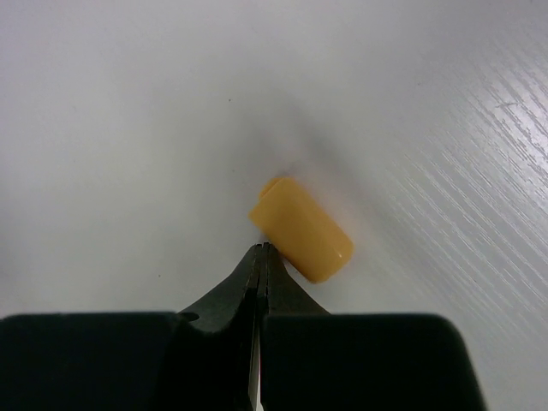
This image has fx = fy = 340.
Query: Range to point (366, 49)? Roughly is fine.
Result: 12 cm.
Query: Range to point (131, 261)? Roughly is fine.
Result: 17 cm.
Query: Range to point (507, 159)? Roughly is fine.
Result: 11 cm.
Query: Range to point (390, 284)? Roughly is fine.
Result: 13 cm.
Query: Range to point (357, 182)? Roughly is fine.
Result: 13 cm.
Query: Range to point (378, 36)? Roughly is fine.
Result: 12 cm.
